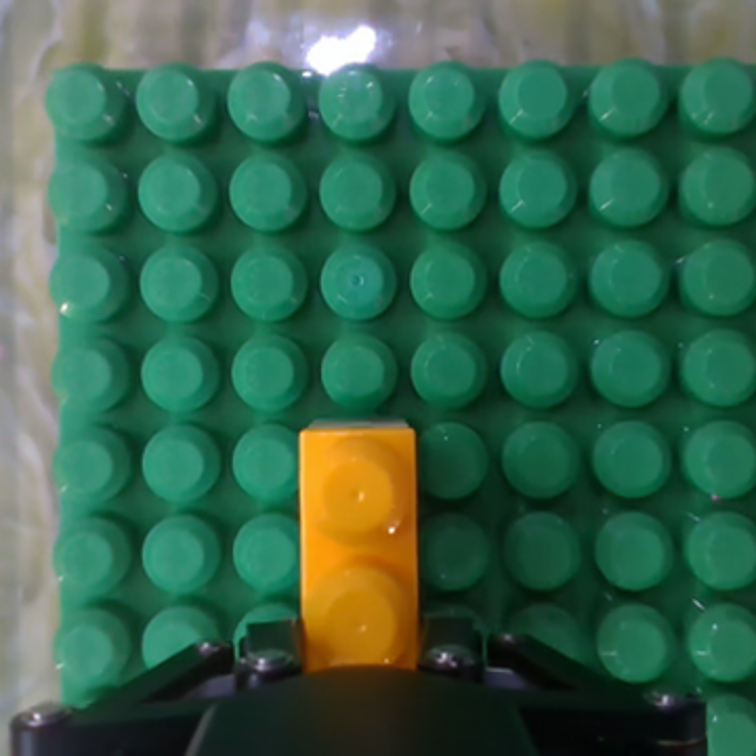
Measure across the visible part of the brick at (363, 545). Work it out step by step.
True size ~ 3.1 cm
Edges: (301, 547), (419, 544)
Apparent size = sqrt((419 - 301)**2 + (547 - 544)**2) = 118 px
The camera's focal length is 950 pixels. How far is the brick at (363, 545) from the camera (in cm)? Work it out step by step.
Depth = focal length * true size / apparent size = 950 * 3.1 / 118 = 25.0 cm
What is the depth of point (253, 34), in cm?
39.2
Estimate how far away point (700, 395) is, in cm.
32.9
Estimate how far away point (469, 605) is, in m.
0.335
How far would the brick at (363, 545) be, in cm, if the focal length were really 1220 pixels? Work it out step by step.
Depth = focal length * true size / apparent size = 1220 * 3.1 / 118 = 32.1 cm
